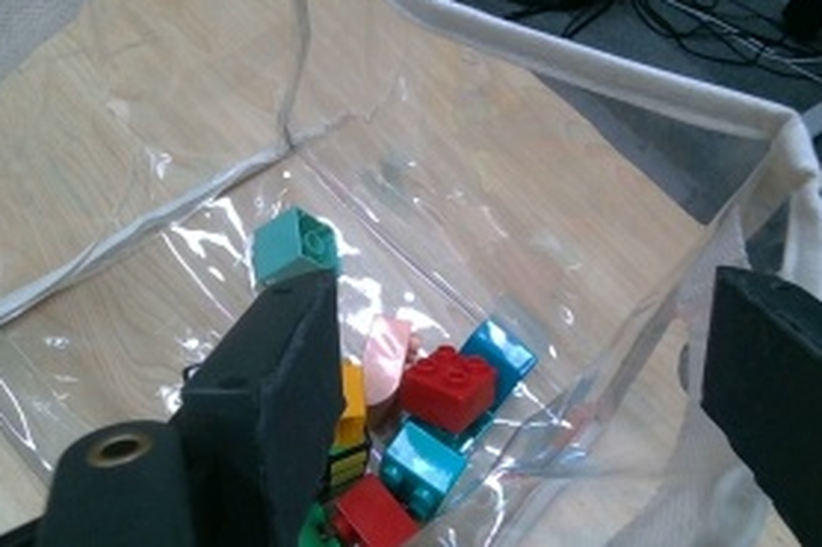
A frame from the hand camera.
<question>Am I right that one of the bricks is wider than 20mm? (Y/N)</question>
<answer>Y</answer>
